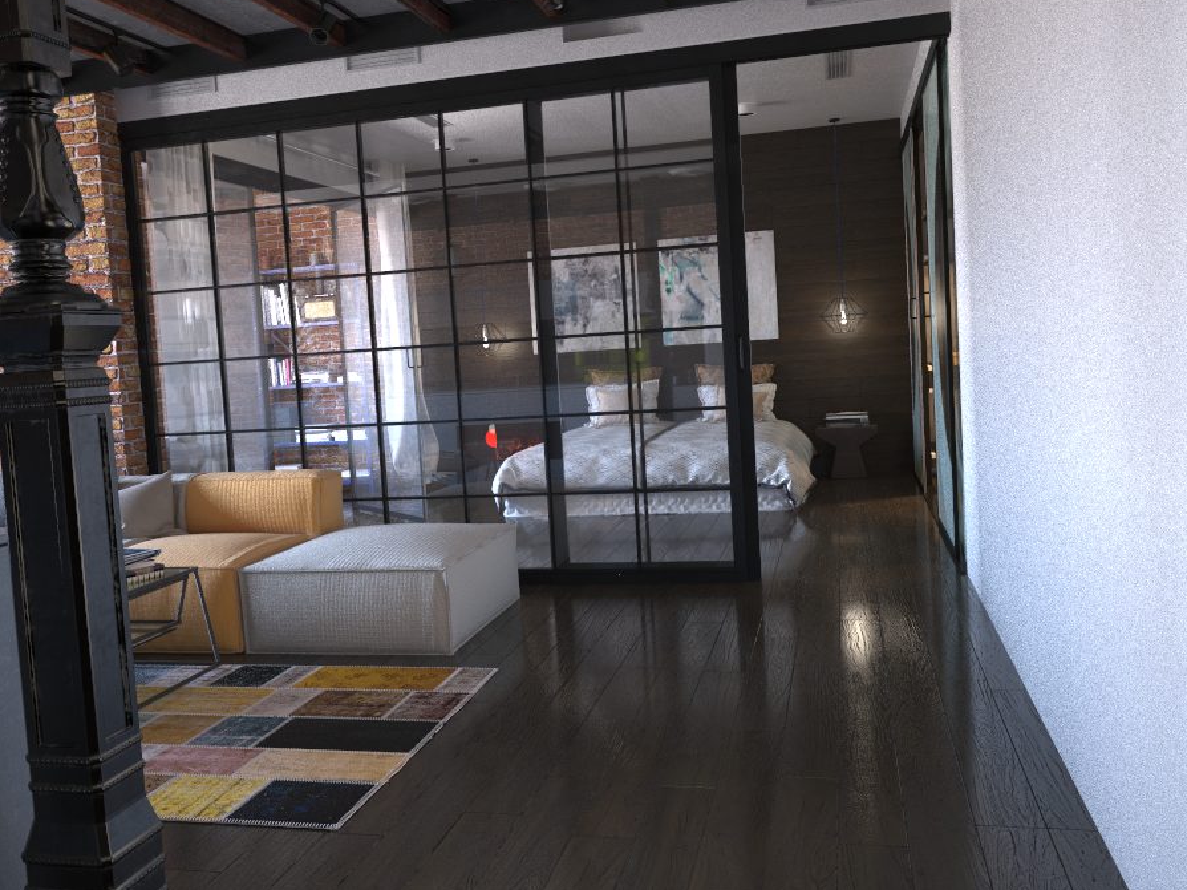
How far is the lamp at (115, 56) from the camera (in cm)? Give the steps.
Endpoints: (111, 35), (133, 72)
Physical size ≈ 19.6 cm
Size in pixels = √((133 - 111)² + (72 - 35)²) = 43 px
Focal length ≈ 1180 px
Distance from the camera = focal length · physical size / size in pixels = 1180 · 19.6 / 43 = 537.9 cm
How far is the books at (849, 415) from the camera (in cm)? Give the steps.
Endpoints: (825, 416), (867, 414)
Physical size ≈ 32.6 cm
Size in pixels = √((867 - 825)² + (416 - 414)²) = 42 px
Distance from the camera = focal length · physical size / size in pixels = 1180 · 32.6 / 42 = 915.9 cm
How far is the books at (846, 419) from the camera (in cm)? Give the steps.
Endpoints: (824, 419), (867, 417)
Physical size ≈ 33.5 cm
Size in pixels = √((867 - 824)² + (419 - 417)²) = 43 px
Distance from the camera = focal length · physical size / size in pixels = 1180 · 33.5 / 43 = 919.3 cm
